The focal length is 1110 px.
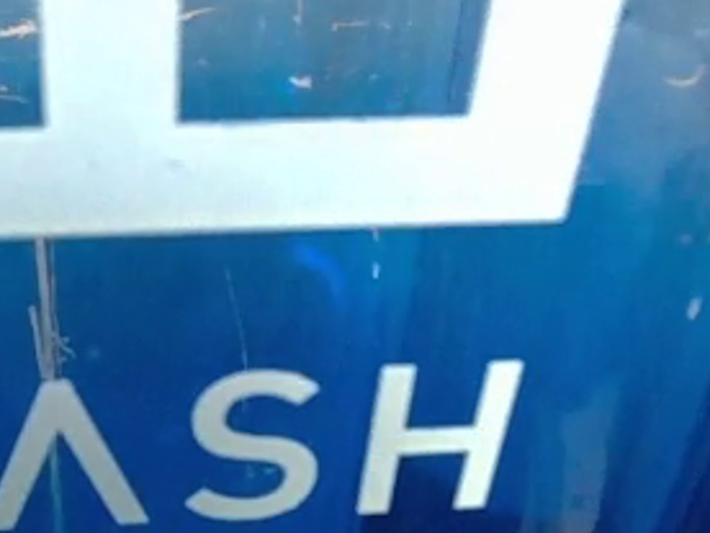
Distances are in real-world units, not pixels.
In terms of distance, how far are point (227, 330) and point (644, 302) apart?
0.021 metres

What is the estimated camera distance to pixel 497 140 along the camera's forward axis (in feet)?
0.182

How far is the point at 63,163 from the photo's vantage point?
2.02 inches

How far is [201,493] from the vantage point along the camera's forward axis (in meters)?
0.059

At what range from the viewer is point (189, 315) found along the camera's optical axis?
56 mm

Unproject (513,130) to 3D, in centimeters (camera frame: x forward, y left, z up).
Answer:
(5.5, -0.7, 0.6)

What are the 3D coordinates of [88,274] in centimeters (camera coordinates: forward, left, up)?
(5.4, 1.3, 0.0)

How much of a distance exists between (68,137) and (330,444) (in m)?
0.021

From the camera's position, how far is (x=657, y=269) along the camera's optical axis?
60 millimetres

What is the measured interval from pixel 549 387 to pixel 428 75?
18 millimetres

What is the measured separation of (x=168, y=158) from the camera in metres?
0.052

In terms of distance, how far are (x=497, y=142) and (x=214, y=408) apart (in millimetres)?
19

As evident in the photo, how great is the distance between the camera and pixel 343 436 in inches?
2.32

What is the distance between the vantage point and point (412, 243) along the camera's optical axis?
2.22 inches

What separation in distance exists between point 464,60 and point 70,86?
18mm

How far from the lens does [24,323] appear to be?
0.054m

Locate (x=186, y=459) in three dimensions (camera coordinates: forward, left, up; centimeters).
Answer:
(5.8, 0.9, -1.0)
